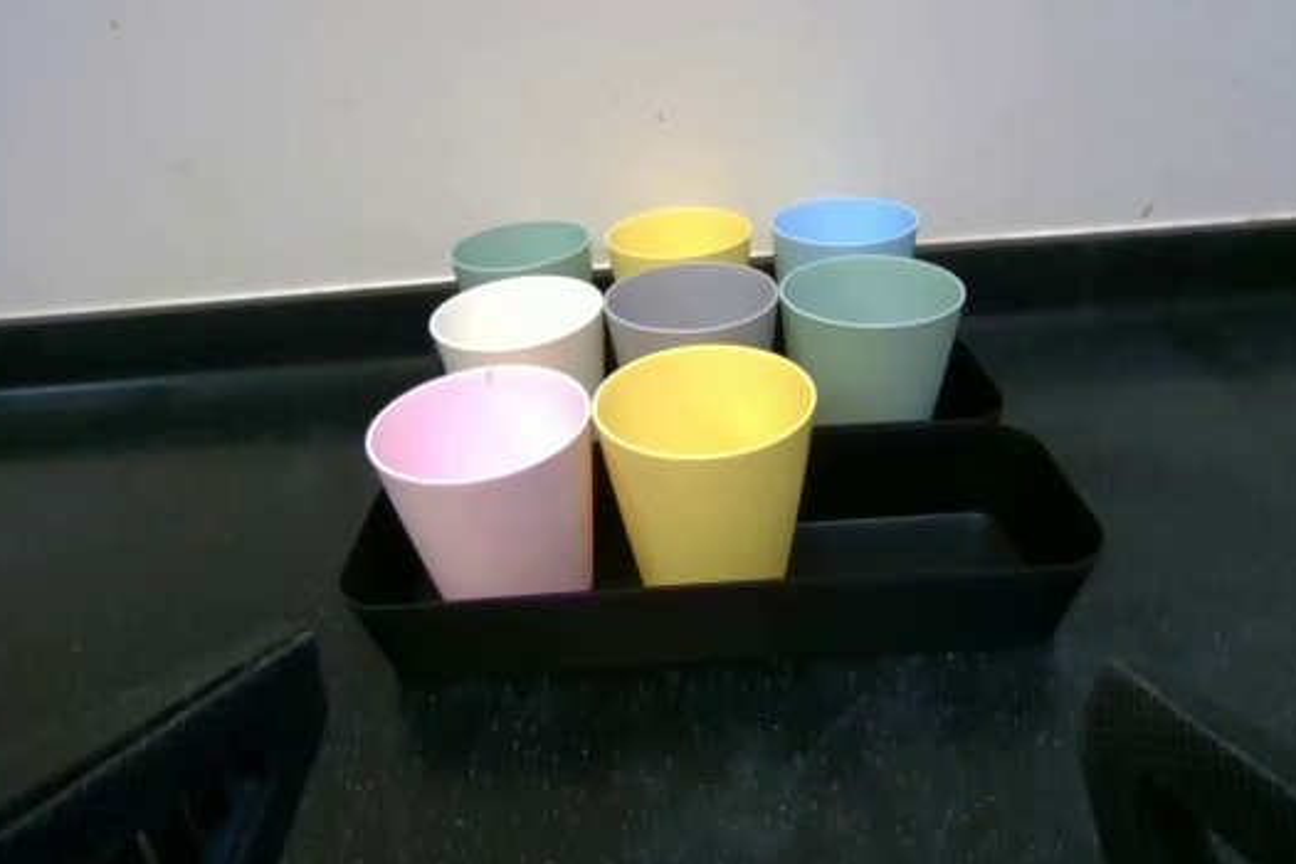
What does the pink cup measure across? I need it in metres.
Answer: 0.070 m
What's the range from the camera to the pink cup? I need it in metres.
Answer: 0.251 m
Give the depth of the tray relative to the camera. I need it in metres.
Answer: 0.273 m
